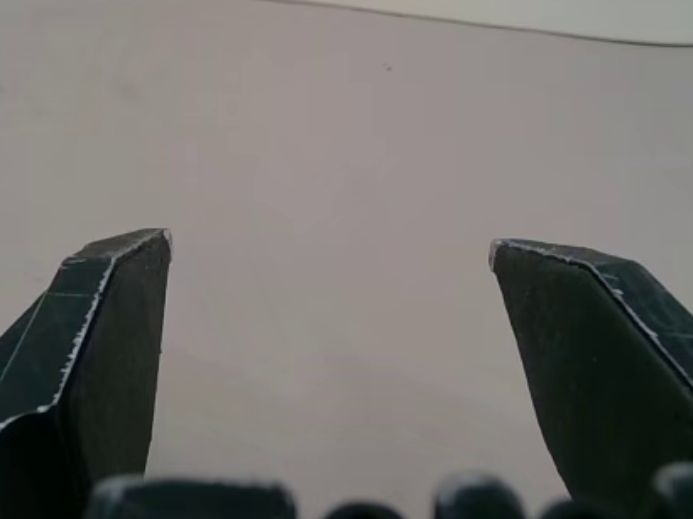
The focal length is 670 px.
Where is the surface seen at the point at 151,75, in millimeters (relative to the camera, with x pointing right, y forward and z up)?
(-63, 206, 59)

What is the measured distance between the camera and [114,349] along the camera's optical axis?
0.070 m

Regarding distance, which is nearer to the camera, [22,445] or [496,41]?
[22,445]

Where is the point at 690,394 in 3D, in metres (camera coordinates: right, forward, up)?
(0.031, 0.064, -0.012)

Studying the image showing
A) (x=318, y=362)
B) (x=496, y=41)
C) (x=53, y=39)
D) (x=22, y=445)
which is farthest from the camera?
(x=496, y=41)

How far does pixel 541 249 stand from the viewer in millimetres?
91

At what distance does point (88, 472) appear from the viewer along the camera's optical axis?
0.210ft

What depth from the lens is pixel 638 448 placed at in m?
0.070

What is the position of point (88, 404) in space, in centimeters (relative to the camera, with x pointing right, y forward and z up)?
(-2.5, 6.3, -1.4)

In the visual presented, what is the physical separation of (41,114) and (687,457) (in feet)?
0.579

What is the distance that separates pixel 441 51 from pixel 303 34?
0.204 feet

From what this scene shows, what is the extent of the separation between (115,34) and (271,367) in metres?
0.135

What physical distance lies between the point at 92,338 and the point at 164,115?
14.6cm

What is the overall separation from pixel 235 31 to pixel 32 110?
0.084 metres

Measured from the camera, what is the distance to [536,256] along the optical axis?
0.300 ft

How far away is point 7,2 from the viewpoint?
20.3 cm

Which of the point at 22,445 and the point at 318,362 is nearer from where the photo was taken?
the point at 22,445

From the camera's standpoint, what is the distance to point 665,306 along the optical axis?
0.072 metres

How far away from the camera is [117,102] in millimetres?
193

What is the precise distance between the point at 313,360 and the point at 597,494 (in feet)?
0.254

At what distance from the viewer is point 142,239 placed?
0.085m

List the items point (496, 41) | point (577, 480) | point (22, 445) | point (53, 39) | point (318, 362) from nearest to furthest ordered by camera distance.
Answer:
point (22, 445), point (577, 480), point (318, 362), point (53, 39), point (496, 41)

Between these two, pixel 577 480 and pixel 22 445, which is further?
pixel 577 480
